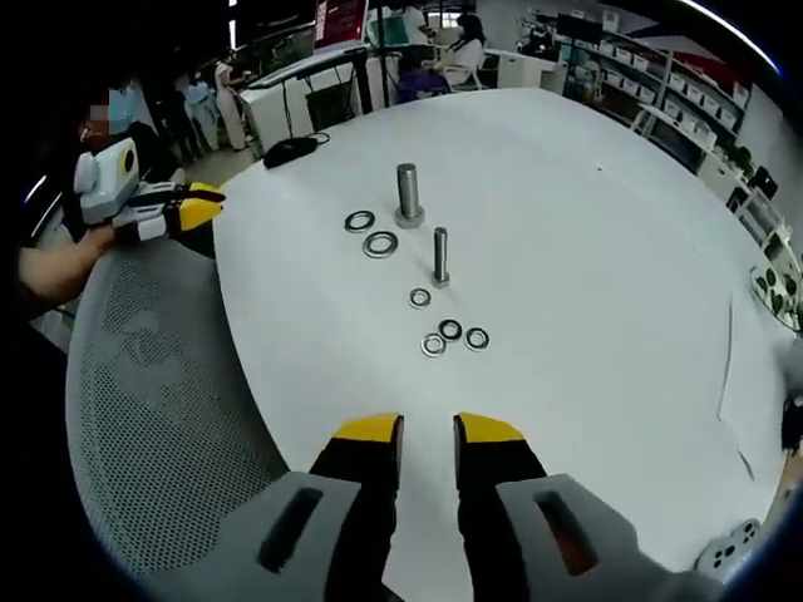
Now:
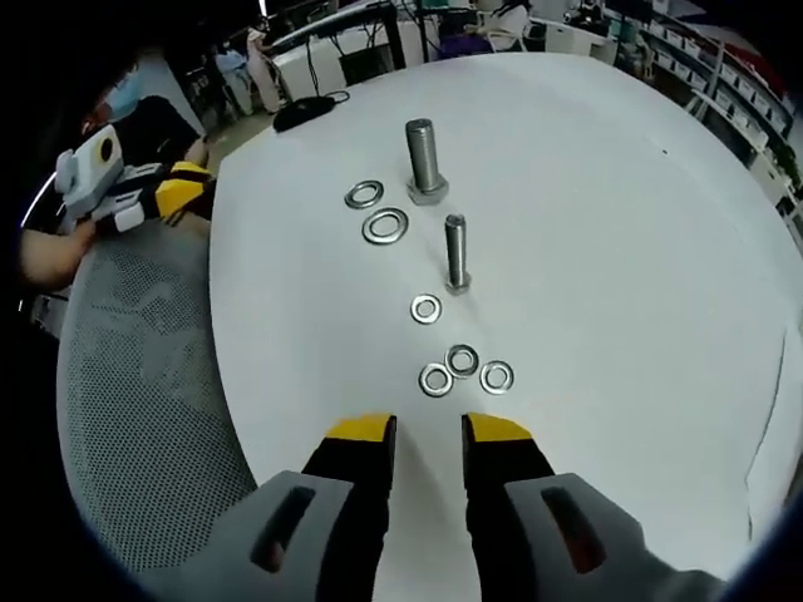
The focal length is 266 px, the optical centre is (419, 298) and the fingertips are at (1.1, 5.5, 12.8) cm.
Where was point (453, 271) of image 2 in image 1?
[438, 270]
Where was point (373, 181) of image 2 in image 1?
[365, 211]
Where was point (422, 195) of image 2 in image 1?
[406, 220]
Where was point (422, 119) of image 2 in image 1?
[407, 164]
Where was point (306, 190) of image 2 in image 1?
[307, 218]
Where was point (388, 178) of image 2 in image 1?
[377, 209]
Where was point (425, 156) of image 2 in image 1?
[410, 191]
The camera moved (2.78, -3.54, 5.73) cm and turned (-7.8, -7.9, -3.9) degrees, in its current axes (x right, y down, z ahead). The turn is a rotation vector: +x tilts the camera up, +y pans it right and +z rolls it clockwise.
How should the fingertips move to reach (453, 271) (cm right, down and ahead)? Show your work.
Same point in image 1: (438, 270)
Lens distortion: small
Corrected for the turn = (438, 270) rotated by (7.8, 7.9, 3.9) degrees = (480, 234)
Shift in y = 234 - 271 = -37 px
Pixels from centre = 234 - 298 = -64 px
Depth = (focal length * move down - pixels from centre * move ahead) / shift = (266 * (-3.54) - (-64) * 5.73) / (-37) = (-941.64 - (-366.72)) / (-37) = -574.92 / (-37) = 15.5 cm
Right of the camera = (x - centre x) * depth / focal length = (453 - 419) * 15.5 / 266 = 2.0 cm
Down from the camera = (y - centre y) * depth / focal length = (271 - 298) * 15.5 / 266 = -1.6 cm
Offset = (right, down, depth) - fingertips = (2.0, -1.6, 15.5) - (1.1, 5.5, 12.8) = (0.9, -7.1, 2.7) cm
Is that point where the fingertips would close? no
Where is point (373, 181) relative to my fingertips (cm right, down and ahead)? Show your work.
Same point in image 1: (365, 211)
Lens distortion: small
Corrected for the turn = (365, 211) rotated by (7.8, 7.9, 3.9) degrees = (408, 168)
Shift in x = 408 - 373 = 35 px
Pixels from centre = 408 - 419 = -11 px
Depth = (focal length * move right - pixels from centre * move ahead) / shift = (266 * 2.78 - (-11) * 5.73) / 35 = (739.48 - (-63.03)) / 35 = 802.51 / 35 = 22.9 cm
Right of the camera: about -4.3 cm
Down from the camera: about -11.0 cm
Offset = (right, down, depth) - fingertips = (-4.3, -11.0, 22.9) - (1.1, 5.5, 12.8) = (-5.4, -16.5, 10.1) cm
Is that point where the fingertips would close? no
